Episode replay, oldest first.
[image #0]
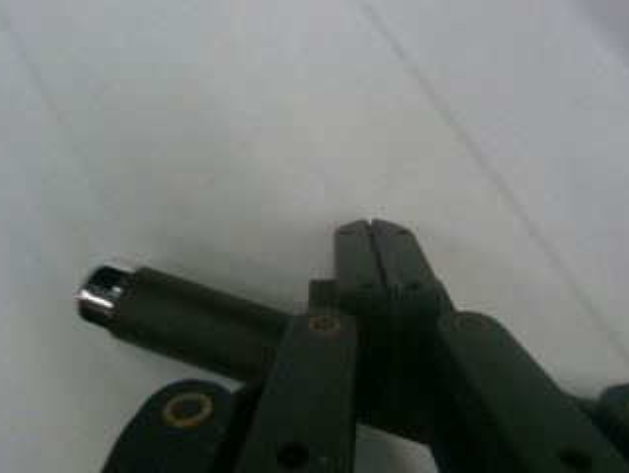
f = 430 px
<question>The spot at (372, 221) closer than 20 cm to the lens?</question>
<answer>Yes.</answer>
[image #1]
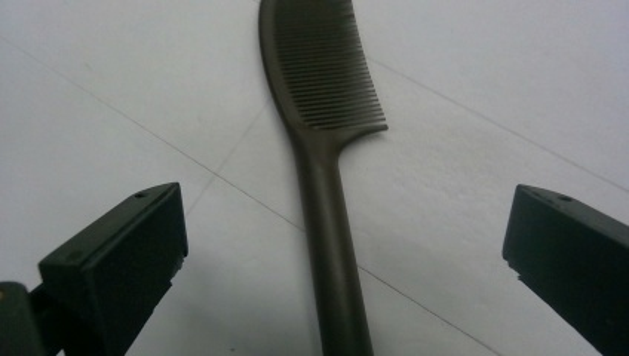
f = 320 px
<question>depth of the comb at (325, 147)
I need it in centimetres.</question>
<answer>Around 14.9 cm.</answer>
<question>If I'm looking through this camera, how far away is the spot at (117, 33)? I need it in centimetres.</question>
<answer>Around 17.7 cm.</answer>
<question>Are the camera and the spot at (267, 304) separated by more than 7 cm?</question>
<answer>Yes.</answer>
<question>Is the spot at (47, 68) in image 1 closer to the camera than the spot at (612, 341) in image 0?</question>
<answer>No.</answer>
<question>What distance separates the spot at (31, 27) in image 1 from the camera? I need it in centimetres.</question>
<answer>Around 17.9 cm.</answer>
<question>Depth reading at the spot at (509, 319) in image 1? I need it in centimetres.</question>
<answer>Around 13.5 cm.</answer>
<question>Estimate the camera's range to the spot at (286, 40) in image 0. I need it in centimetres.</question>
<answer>Around 12.1 cm.</answer>
